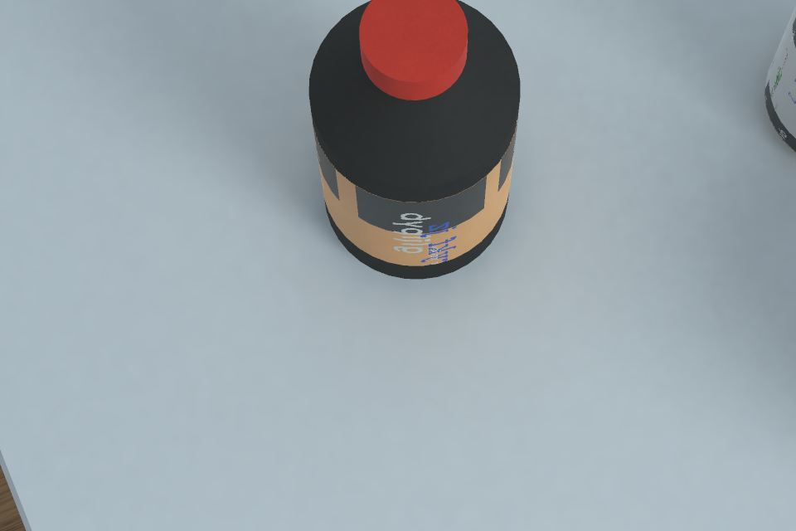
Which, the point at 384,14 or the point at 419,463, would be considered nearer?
the point at 384,14

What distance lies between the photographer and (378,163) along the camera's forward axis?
1.836 ft

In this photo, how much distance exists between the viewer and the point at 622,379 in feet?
2.090

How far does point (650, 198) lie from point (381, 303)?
98mm

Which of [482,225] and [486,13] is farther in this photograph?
[486,13]

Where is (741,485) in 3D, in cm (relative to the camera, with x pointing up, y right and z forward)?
(-7.1, 11.1, 62.6)

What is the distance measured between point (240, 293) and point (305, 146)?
0.056 metres

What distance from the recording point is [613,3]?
2.224 ft

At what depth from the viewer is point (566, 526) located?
0.623m

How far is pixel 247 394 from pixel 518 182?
117 mm

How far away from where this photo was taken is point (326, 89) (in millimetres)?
564

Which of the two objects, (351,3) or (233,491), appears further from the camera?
(351,3)

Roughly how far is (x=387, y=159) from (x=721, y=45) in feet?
0.555

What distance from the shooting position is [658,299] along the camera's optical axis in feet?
2.117

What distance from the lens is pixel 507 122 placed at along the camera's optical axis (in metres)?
0.566

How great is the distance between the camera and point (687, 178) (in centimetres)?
65.8

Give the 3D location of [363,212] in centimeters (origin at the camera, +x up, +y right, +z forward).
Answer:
(1.6, -1.1, 59.7)
